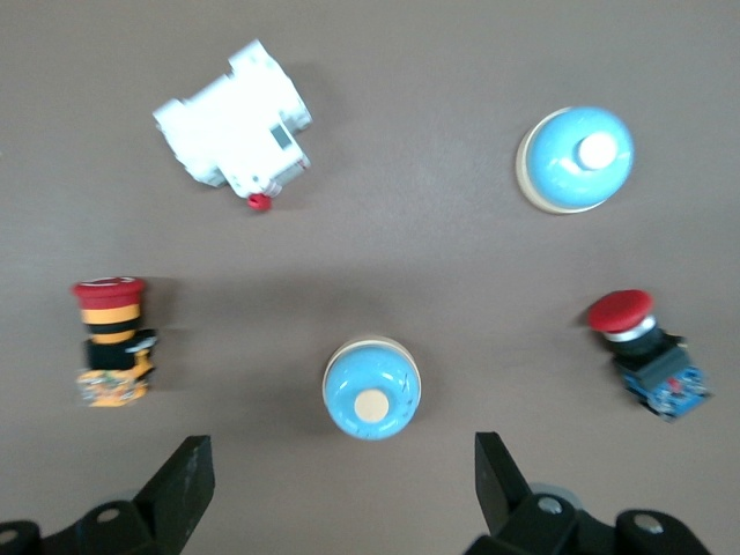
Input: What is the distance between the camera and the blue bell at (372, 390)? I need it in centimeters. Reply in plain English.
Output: The distance from the camera to the blue bell at (372, 390) is 26.4cm.
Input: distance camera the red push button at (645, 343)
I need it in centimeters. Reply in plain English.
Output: From the lens, the red push button at (645, 343) is about 26.6cm away.
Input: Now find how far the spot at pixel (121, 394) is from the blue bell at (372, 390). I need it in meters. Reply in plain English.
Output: A string stretched from the blue bell at (372, 390) to the spot at pixel (121, 394) would measure 0.154m.
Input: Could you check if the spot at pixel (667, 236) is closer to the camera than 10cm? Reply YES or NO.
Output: NO
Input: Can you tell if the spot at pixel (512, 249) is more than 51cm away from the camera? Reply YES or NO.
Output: NO
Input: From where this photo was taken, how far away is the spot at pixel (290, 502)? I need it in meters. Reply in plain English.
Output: The range from the camera to the spot at pixel (290, 502) is 0.309m.
